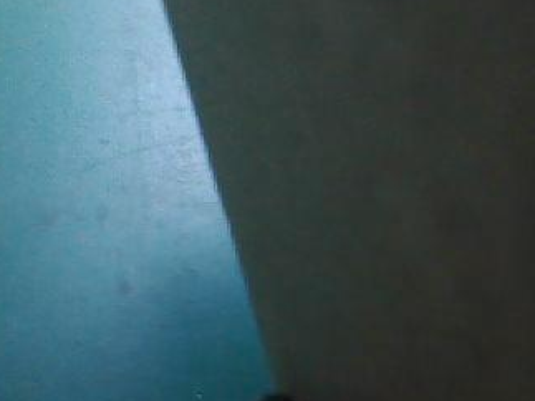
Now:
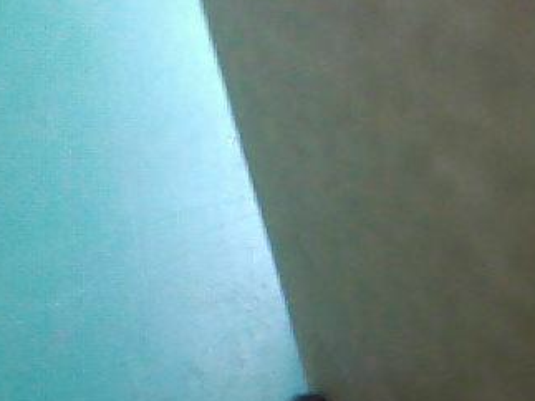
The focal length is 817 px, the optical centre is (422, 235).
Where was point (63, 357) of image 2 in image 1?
[65, 257]
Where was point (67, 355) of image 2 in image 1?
[68, 256]
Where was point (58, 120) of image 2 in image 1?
[86, 12]
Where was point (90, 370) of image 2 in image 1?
[91, 275]
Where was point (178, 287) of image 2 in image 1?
[189, 205]
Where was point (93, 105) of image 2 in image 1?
[124, 3]
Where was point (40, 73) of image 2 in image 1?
out of view
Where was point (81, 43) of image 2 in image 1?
out of view
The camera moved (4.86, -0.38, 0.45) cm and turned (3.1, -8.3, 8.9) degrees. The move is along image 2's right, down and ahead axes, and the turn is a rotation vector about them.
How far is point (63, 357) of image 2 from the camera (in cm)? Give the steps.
Match in image 1: (65, 257)
Lens distortion: small
Without the rotation = (65, 257) rotated by (-3.1, 8.3, -8.9) degrees = (207, 343)
Shift in x = 207 − 63 = 144 px
Pixels from centre = 207 − 422 = -215 px
Depth = (focal length × move right − pixels from centre × move ahead) / shift = (817 × 4.86 − (-215) × 0.45) / 144 = (3970.62 − (-96.75)) / 144 = 4067.37 / 144 = 28.2 cm
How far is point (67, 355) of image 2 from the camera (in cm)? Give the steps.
Match in image 1: (68, 256)
Lens distortion: small
Without the rotation = (68, 256) rotated by (-3.1, 8.3, -8.9) degrees = (210, 341)
Shift in x = 210 − 67 = 143 px
Pixels from centre = 210 − 422 = -212 px
Depth = (focal length × move right − pixels from centre × move ahead) / shift = (817 × 4.86 − (-212) × 0.45) / 143 = (3970.62 − (-95.4)) / 143 = 4066.02 / 143 = 28.4 cm
